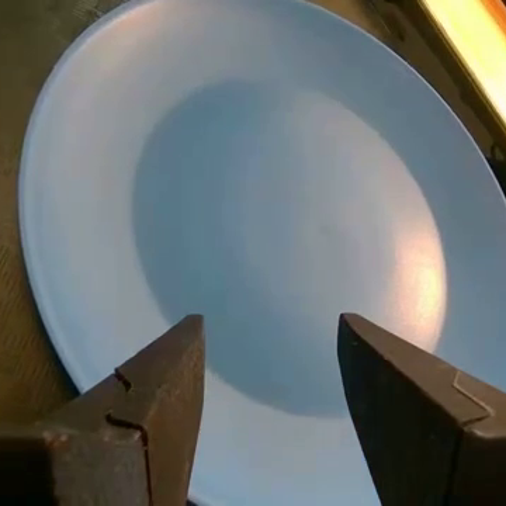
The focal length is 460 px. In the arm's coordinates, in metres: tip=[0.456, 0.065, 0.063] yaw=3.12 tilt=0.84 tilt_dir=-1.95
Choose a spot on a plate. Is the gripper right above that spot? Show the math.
Plate: at (267, 211)
Going straight down, the gripper lands at: (198, 372)
Gap right in the picture ≈ 0.029 m
Gap up in the picture ≈ 0.070 m
Picture right, in the arm's axes = (cos(yaw), sin(yaw)) = (cos(3.12), sin(3.12)) = (-1.000, 0.022)
Picture up, in the arm's axes = (-sin(yaw), cos(yaw)) = (-0.022, -1.000)
Move = gap right · picture right + gap up · picture up = 0.029 · (-1.000, 0.022) + 0.070 · (-0.022, -1.000) = (-0.031, -0.069) m
New position = tip + move = (0.456, 0.065) + (-0.031, -0.069) = (0.425, -0.004) m
Distance to move = √((-0.031)² + (-0.069)²) = 0.076 m
Lined up (within 0.02 m)? 0.076 ≥ 0.02, so no
